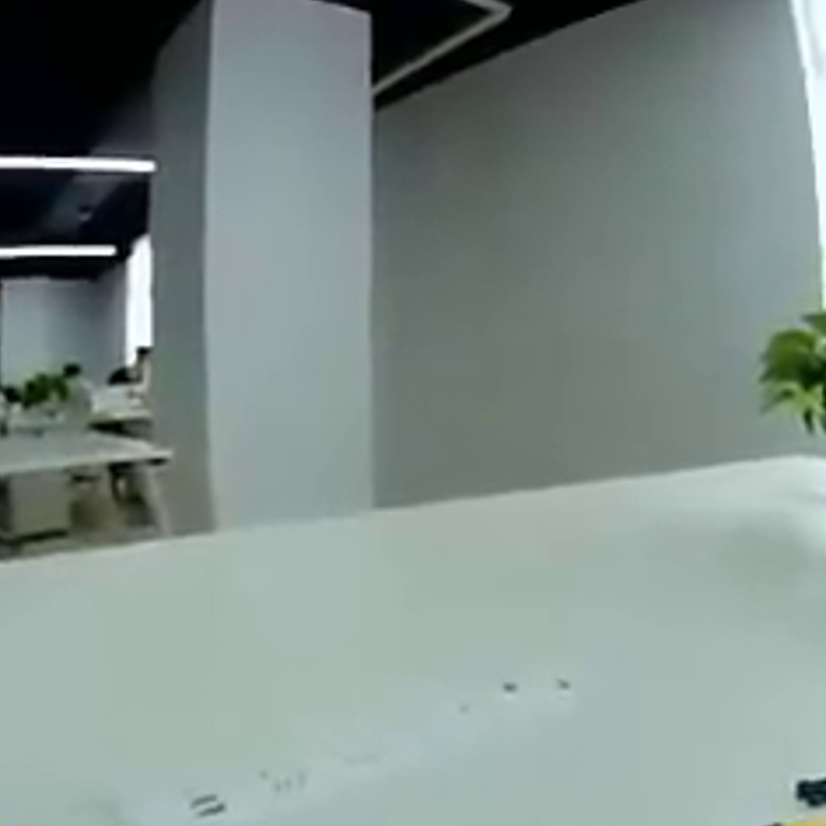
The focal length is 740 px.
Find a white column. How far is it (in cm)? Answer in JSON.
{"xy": [264, 75], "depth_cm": 271.0}
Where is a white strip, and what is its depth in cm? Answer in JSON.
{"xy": [61, 250], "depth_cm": 480.9}
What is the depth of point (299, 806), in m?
0.291
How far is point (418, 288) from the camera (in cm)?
350.2
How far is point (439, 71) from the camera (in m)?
3.177
